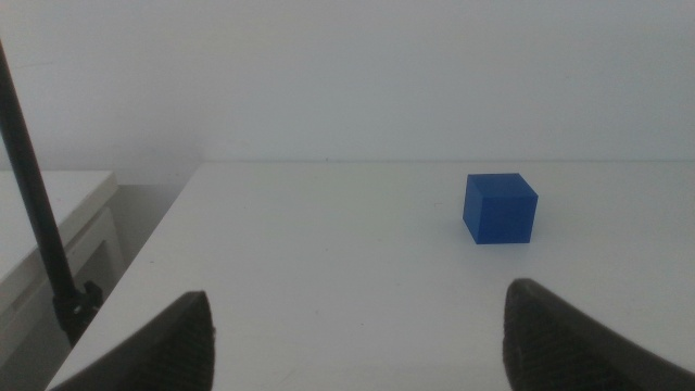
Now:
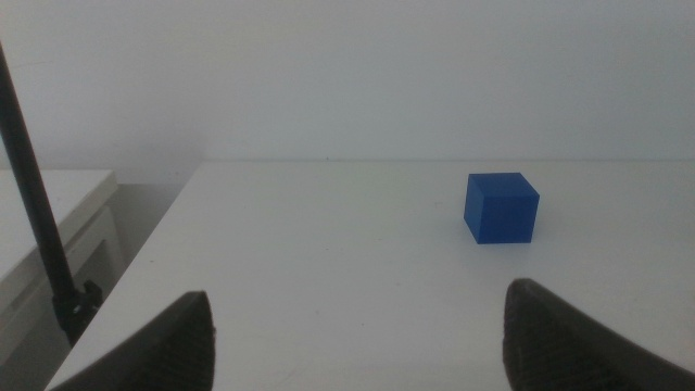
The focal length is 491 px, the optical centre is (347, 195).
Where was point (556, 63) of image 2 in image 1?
[555, 64]
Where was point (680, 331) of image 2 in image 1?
[678, 331]
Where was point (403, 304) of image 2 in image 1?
[402, 304]
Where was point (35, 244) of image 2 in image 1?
[35, 245]
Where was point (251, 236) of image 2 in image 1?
[251, 236]
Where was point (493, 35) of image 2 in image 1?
[492, 36]
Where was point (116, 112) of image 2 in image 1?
[117, 113]
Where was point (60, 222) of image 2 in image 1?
[60, 222]
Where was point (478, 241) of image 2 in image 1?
[477, 241]
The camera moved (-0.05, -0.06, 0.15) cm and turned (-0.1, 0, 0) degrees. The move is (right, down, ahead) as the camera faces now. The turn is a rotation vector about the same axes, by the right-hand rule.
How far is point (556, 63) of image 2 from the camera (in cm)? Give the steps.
Match in image 1: (555, 64)
Lens distortion: small
Without the rotation = (555, 64) rotated by (0.1, 0, 0) degrees = (555, 63)
Disparity in x = 555 - 556 = -1 px, too small to triangulate
Depth by eye ~ 58.7 cm
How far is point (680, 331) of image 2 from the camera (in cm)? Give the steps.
Match in image 1: (678, 331)
Lens distortion: small
Without the rotation = (678, 331) rotated by (0.1, 0, 0) degrees = (678, 330)
Disparity in x = 678 - 680 = -2 px, too small to triangulate
Depth by eye ~ 35.9 cm
